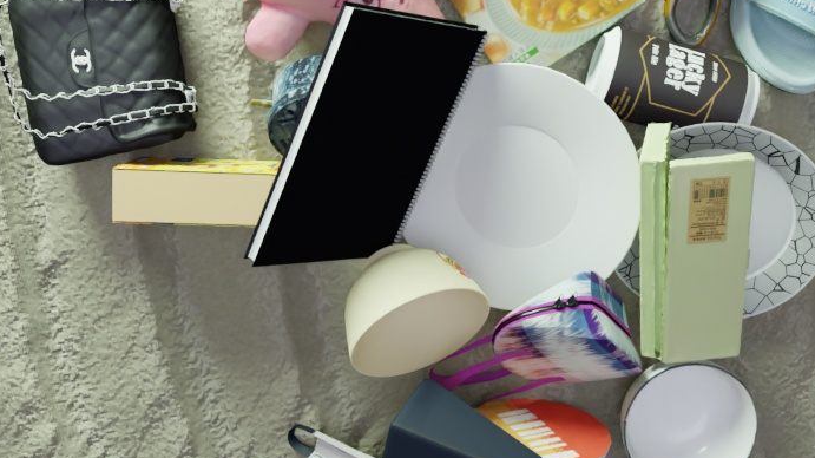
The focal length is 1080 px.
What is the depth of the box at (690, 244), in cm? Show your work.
Edge pixels: (669, 125), (669, 365)
True span ≈ 19.1 cm
Span in pixels = 365 - 125 = 240 px
Depth = focal length × true span / span in pixels = 1080 × 19.1 / 240 = 86.0 cm
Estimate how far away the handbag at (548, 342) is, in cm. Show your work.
Edge pixels: (429, 376), (634, 344)
True span ≈ 17.0 cm
Span in pixels = √((634 - 429)² + (376 - 344)²) = 207 px
Depth = focal length × true span / span in pixels = 1080 × 17.0 / 207 = 88.7 cm
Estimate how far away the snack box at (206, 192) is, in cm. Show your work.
Edge pixels: (111, 189), (269, 193)
True span ≈ 12.3 cm
Span in pixels = √((269 - 111)² + (193 - 189)²) = 158 px
Depth = focal length × true span / span in pixels = 1080 × 12.3 / 158 = 84.1 cm
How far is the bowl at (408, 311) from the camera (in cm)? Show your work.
Edge pixels: (345, 311), (490, 311)
True span ≈ 11.7 cm
Span in pixels = 490 - 345 = 145 px
Depth = focal length × true span / span in pixels = 1080 × 11.7 / 145 = 87.1 cm
